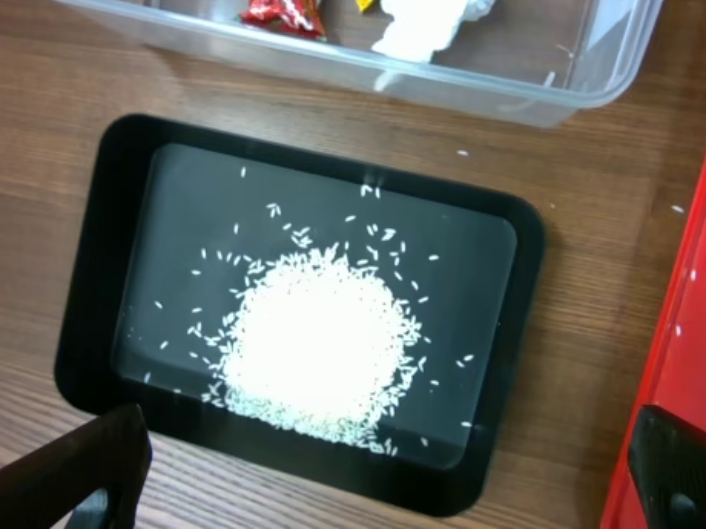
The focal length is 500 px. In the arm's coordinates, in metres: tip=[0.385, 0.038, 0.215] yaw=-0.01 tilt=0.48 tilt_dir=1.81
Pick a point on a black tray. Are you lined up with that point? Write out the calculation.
Black tray: at (172, 197)
Going straight down, the gripper lands at: (435, 310)
Offset right in the image ≈ -0.177 m
Offset up in the image ≈ 0.071 m
Image right, in the arm's axes = (cos(yaw), sin(yaw)) = (cos(-0.01), sin(-0.01)) = (1.000, -0.010)
Image up, in the arm's axes = (-sin(yaw), cos(yaw)) = (0.010, 1.000)
Move = offset right · image right + offset up · image up = -0.177 · (1.000, -0.010) + 0.071 · (0.010, 1.000) = (-0.176, 0.073) m
Target = tip + move = (0.385, 0.038) + (-0.176, 0.073) = (0.209, 0.111) m
Length of the move = √((-0.176)² + 0.073²) = 0.191 m
Lined up (within 0.02 m)? 0.191 ≥ 0.02, so no
